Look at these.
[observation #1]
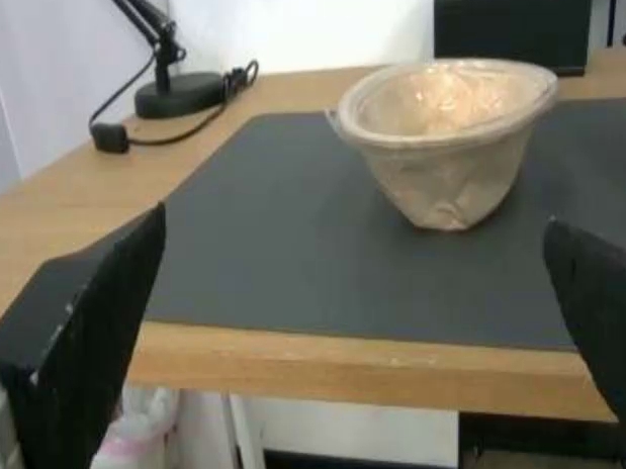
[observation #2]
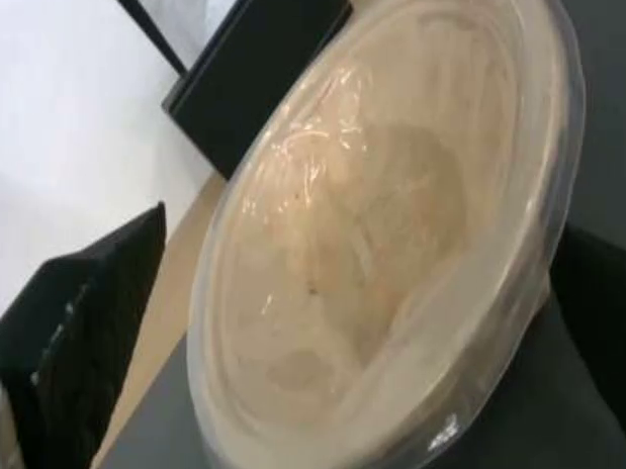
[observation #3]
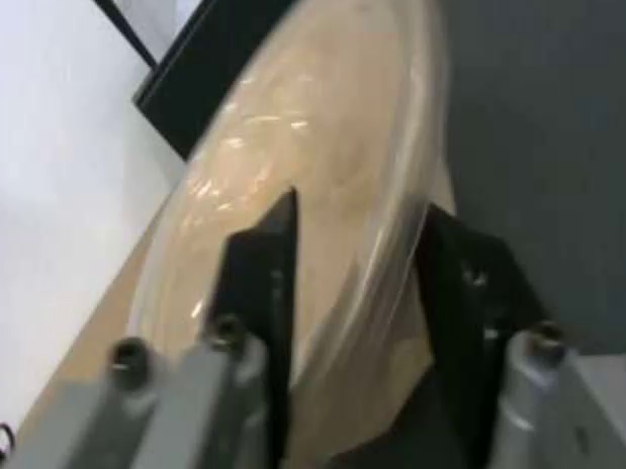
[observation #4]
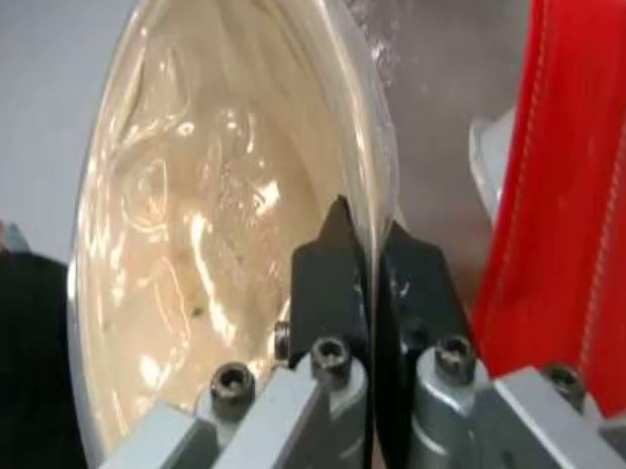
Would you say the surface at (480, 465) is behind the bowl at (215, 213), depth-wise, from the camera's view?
no
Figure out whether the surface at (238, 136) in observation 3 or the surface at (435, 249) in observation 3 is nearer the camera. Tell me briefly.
The surface at (435, 249) in observation 3 is closest.
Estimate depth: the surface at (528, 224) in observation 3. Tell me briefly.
I'd say 166 millimetres.
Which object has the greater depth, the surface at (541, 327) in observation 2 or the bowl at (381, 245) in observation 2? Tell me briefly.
The farther one is the bowl at (381, 245) in observation 2.
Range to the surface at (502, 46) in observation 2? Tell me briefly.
Somewhere near 142 millimetres.
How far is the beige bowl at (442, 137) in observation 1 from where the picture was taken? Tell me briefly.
Somewhere near 287 millimetres.
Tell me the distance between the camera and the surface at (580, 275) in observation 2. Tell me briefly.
108 millimetres, roughly.
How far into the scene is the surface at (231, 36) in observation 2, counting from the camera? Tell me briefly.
Somewhere near 478 millimetres.
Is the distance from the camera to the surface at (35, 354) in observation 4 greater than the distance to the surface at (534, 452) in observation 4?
yes
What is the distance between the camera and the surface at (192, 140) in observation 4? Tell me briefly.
That's 211 millimetres.
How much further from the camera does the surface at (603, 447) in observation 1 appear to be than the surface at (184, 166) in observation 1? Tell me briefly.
About 611 millimetres.
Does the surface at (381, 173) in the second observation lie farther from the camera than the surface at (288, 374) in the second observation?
yes
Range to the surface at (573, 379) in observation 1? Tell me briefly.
The surface at (573, 379) in observation 1 sits about 247 millimetres away.
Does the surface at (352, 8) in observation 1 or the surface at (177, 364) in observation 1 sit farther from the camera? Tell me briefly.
The surface at (352, 8) in observation 1 lies farther out.
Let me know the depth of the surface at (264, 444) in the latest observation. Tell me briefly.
Maybe 75 millimetres.
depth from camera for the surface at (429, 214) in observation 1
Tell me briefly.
The depth is 344 millimetres.
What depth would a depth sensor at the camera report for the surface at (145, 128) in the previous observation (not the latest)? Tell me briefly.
It's about 609 millimetres away.
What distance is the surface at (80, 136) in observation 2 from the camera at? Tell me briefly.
584 millimetres.
